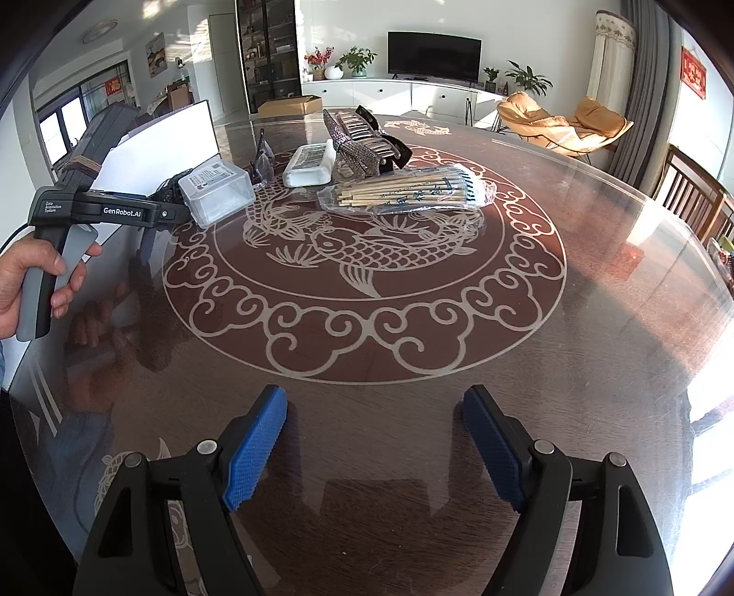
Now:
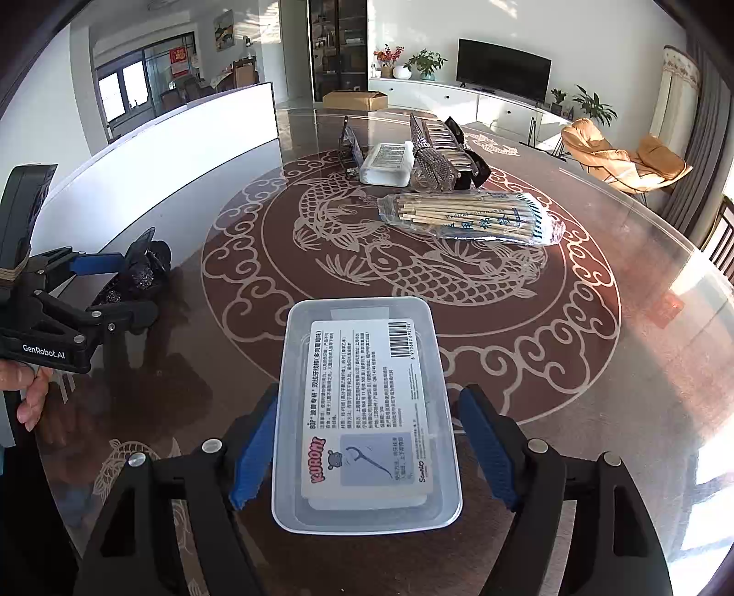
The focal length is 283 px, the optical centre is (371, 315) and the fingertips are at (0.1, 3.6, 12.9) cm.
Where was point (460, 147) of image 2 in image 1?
[377, 134]
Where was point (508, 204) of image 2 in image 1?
[439, 176]
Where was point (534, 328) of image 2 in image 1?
[478, 278]
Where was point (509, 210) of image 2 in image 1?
[440, 180]
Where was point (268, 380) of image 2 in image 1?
[240, 366]
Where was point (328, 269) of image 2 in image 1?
[279, 260]
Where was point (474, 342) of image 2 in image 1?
[422, 299]
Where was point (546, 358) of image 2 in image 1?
[494, 303]
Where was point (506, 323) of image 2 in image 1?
[450, 279]
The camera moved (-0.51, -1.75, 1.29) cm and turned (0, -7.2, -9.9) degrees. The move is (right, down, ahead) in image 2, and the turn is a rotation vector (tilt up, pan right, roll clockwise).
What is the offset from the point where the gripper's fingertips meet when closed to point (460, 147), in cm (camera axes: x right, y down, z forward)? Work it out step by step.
In image 1: (377, 134)
Lens distortion: too large to triangulate
Depth ≈ 20.7 cm
Right of the camera ≈ 7.8 cm
Down from the camera ≈ -14.7 cm
From the fingertips = (right, down, depth) - fingertips = (7.8, -14.7, 20.7) - (0.1, 3.6, 12.9) = (7.7, -18.3, 7.8) cm
Is that point where the fingertips would close? no
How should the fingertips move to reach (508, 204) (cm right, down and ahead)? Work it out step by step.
In image 1: (439, 176)
Lens distortion: noticeable, but triangulation still works here
Without the rotation = (439, 176) rotated by (0, 7.2, 9.9) degrees = (502, 187)
Disparity in y = 187 - 204 = -17 px
Pixels from centre = 187 - 315 = -128 px
Depth = (focal length * move down - pixels from centre * move ahead) / disparity = (283 * (-1.75) - (-128) * 1.29) / (-17) = (-495.25 - (-165.12)) / (-17) = -330.13 / (-17) = 19.4 cm
Right of the camera ≈ 11.0 cm
Down from the camera ≈ -8.8 cm
From the fingertips = (right, down, depth) - fingertips = (11.0, -8.8, 19.4) - (0.1, 3.6, 12.9) = (10.9, -12.4, 6.5) cm
Is that point where the fingertips would close? no
